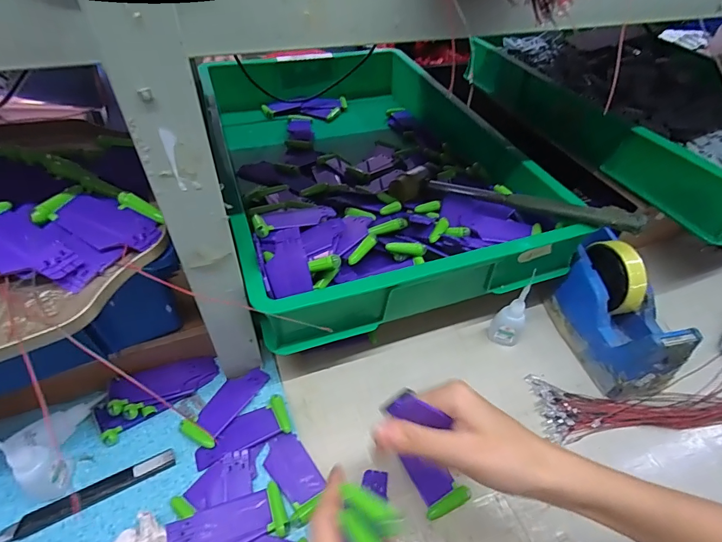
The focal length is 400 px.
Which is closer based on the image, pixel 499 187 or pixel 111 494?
pixel 111 494

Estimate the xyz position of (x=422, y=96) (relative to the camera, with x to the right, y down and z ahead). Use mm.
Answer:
(102, -291, 665)

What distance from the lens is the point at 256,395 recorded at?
0.41 metres

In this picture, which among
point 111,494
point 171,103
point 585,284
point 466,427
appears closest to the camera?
point 171,103

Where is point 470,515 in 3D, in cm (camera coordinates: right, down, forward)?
(9.7, 21.6, 35.4)

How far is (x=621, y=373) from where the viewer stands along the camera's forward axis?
41.2 cm

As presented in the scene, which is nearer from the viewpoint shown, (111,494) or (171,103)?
(171,103)

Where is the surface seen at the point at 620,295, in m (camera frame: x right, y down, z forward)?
(0.276, 0.026, 0.425)

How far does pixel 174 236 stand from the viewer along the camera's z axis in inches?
11.21

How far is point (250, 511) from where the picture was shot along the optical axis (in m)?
0.34

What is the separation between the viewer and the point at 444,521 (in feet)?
1.15

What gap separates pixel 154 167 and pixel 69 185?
0.13 m

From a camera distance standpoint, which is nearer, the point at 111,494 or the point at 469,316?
the point at 111,494

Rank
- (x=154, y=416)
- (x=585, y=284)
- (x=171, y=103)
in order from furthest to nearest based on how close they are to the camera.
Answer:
1. (x=585, y=284)
2. (x=154, y=416)
3. (x=171, y=103)

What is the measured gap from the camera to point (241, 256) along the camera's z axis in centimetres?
36.3

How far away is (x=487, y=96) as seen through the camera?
0.74 metres

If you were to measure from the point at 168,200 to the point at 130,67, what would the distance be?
82 mm

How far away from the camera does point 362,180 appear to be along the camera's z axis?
54.6cm

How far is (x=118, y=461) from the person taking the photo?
0.37 meters

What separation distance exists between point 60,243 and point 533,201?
43.0 cm

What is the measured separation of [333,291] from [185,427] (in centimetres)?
19.4

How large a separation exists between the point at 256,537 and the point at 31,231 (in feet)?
0.96

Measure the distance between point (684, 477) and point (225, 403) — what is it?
17.81 inches
